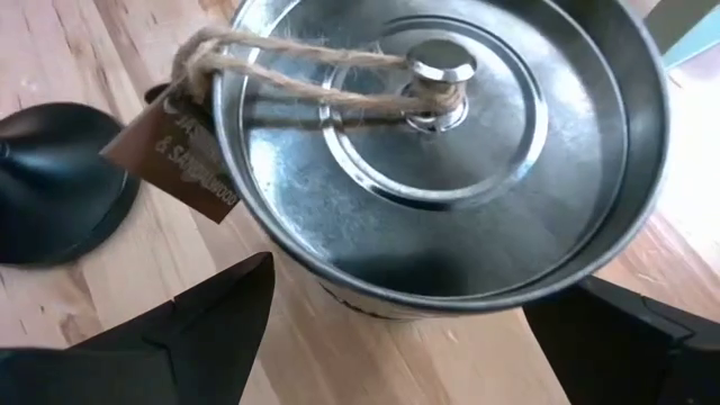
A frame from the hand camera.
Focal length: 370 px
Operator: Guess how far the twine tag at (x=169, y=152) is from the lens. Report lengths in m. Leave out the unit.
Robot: 0.078
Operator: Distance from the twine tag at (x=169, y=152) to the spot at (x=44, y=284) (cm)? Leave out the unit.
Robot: 10.7
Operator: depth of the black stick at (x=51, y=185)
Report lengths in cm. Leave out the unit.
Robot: 13.0
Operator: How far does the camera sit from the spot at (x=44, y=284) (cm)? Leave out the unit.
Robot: 13.6
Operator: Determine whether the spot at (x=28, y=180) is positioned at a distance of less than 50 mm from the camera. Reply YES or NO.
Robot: NO
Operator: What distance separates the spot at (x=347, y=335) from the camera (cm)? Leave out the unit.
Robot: 13.2
